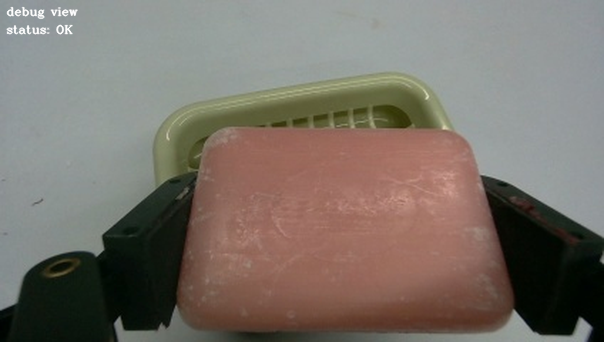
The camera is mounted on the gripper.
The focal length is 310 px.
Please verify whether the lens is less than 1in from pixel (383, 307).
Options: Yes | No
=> No
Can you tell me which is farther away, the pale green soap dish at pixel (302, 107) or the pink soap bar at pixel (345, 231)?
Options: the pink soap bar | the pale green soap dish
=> the pale green soap dish
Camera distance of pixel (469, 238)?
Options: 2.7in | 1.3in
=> 2.7in
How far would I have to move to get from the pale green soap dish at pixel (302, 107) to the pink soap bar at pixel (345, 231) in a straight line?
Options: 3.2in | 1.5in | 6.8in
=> 3.2in
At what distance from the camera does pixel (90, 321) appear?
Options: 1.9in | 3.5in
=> 1.9in
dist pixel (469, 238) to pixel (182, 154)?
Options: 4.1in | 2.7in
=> 4.1in
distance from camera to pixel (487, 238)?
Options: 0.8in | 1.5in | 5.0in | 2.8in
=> 2.8in
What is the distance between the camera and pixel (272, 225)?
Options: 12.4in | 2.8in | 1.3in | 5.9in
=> 2.8in
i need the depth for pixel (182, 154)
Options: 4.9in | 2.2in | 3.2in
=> 4.9in
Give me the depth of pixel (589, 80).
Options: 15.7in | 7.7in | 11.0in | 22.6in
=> 7.7in
